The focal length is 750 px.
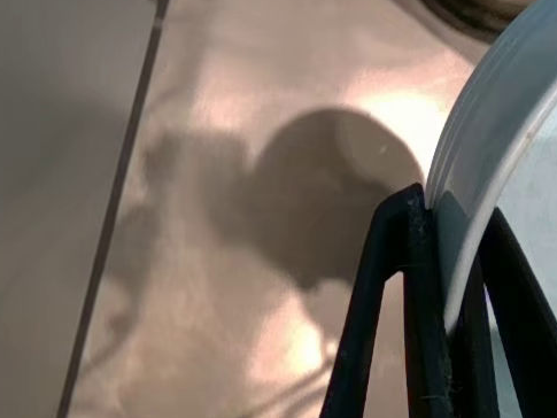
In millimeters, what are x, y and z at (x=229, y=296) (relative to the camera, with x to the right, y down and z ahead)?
(-39, 72, 616)

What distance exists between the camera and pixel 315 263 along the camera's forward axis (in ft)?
2.00

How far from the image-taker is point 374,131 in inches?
23.75

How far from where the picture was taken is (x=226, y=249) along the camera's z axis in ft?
2.01

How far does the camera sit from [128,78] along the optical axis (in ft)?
1.58

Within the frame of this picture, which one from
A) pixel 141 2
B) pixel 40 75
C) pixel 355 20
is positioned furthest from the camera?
pixel 355 20

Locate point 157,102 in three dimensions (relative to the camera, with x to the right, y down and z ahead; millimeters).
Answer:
(-92, -83, 609)

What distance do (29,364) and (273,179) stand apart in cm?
24.6

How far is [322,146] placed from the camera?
606mm

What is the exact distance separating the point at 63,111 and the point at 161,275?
0.25 m

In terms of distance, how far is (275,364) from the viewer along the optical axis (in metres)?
0.62

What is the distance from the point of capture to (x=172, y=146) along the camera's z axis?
0.61 meters

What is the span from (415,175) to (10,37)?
36.7 cm

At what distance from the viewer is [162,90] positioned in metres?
0.61

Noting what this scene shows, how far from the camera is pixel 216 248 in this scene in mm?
614

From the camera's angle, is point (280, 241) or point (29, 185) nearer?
point (29, 185)

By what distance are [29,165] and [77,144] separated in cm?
6.0

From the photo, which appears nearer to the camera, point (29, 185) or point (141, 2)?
point (29, 185)

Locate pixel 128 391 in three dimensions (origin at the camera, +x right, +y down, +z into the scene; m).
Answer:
(-0.121, 0.150, 0.624)

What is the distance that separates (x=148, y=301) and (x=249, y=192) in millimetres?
120

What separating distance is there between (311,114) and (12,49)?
32.4 centimetres

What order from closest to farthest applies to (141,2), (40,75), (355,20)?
1. (40,75)
2. (141,2)
3. (355,20)
